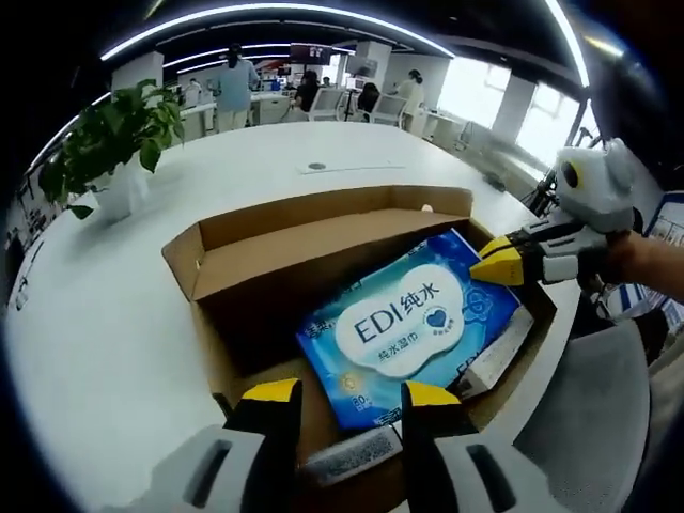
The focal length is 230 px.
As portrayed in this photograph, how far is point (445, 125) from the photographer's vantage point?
349.1 cm

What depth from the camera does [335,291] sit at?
0.187m

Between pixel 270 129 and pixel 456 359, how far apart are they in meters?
0.939

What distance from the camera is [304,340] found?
0.553ft

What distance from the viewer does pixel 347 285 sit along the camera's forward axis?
7.39 inches

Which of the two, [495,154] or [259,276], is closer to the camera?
[259,276]

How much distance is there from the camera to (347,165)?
0.502 meters

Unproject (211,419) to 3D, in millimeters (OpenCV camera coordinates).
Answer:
(-123, 122, 138)

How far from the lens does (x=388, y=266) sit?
7.45 inches

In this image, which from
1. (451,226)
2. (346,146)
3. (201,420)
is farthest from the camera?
(346,146)

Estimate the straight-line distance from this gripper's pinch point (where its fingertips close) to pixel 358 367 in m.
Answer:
0.033

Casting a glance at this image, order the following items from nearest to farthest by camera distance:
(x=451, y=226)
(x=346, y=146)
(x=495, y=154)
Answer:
(x=451, y=226), (x=346, y=146), (x=495, y=154)

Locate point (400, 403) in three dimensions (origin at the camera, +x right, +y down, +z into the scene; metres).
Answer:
(0.034, 0.089, 0.141)

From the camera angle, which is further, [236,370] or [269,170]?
[269,170]

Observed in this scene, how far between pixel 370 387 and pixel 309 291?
0.279 ft

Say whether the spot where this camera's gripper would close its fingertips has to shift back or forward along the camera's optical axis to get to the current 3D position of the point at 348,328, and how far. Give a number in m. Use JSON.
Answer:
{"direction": "forward", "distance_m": 0.045}

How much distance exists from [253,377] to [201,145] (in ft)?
2.694

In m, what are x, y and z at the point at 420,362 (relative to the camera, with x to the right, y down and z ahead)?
(0.049, 0.060, 0.148)

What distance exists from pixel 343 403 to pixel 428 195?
0.931 feet

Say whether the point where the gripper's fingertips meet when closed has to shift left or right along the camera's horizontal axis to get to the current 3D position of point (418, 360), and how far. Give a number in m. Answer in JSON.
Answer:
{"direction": "right", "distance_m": 0.050}

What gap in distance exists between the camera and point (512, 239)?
0.527 feet

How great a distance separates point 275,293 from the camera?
0.153 m

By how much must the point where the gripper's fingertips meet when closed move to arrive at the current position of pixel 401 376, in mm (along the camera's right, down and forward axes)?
(37, 19, 22)

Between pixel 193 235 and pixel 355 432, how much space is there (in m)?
0.237

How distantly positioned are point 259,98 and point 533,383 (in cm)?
322.2

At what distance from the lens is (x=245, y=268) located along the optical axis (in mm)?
154

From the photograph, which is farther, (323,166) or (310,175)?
(323,166)
